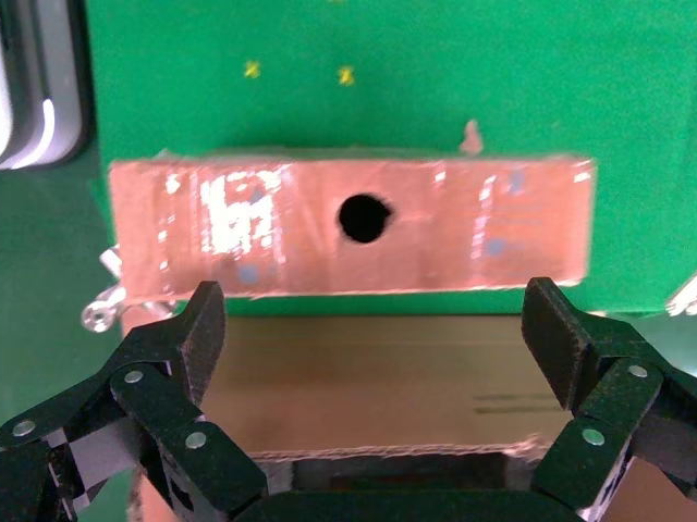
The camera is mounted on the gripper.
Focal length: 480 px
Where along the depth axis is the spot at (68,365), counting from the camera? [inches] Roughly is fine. 16 in.
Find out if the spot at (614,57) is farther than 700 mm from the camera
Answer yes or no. No.
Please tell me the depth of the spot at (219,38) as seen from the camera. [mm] 348 mm.
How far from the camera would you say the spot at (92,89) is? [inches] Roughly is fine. 14 in.
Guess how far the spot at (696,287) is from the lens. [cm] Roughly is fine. 40 cm.
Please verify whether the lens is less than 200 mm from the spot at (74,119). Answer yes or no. No.
